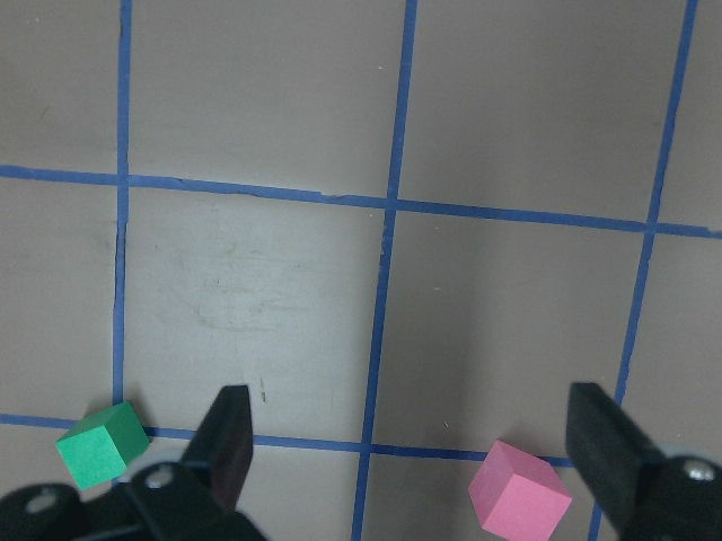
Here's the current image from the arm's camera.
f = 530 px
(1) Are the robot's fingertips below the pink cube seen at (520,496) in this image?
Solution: no
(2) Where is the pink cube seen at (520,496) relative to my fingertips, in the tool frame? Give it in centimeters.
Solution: 11.4 centimeters to the right, 22.0 centimeters down and 26.6 centimeters forward
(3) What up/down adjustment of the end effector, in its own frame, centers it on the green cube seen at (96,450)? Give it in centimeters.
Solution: 17.4 centimeters down
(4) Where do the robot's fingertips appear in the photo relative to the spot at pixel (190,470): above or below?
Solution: above
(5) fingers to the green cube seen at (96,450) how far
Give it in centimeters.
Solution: around 39.7 centimeters
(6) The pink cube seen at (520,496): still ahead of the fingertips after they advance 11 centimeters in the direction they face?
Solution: yes
